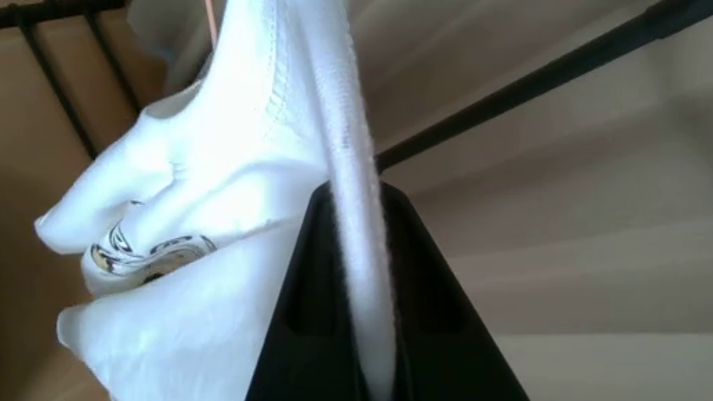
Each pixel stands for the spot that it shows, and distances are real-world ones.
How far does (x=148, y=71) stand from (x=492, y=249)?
102.4 centimetres

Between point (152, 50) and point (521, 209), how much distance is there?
3.528 ft

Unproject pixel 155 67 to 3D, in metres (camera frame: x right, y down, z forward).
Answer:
(-0.568, -0.377, 1.222)

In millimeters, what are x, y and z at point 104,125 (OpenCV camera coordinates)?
(-659, -197, 1116)

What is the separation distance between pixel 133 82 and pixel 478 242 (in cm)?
99.1

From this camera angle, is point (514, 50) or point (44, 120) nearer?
point (514, 50)

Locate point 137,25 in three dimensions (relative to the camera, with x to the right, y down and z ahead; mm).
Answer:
(-609, -487, 1200)

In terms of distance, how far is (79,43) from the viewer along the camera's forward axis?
43.92 inches

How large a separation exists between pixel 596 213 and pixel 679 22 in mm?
371

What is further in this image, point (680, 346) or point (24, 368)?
point (24, 368)

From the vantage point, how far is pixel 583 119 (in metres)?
0.568

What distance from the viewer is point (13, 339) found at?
3.011 ft

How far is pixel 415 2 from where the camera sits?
63.7cm

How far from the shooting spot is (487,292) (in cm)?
82.8

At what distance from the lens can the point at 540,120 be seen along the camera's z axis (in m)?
0.608

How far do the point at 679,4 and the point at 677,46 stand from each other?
229 millimetres

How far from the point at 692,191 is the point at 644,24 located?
310mm

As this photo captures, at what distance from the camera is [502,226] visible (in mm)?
738

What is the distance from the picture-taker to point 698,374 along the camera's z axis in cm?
60.8

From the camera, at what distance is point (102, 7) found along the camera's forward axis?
1162 millimetres
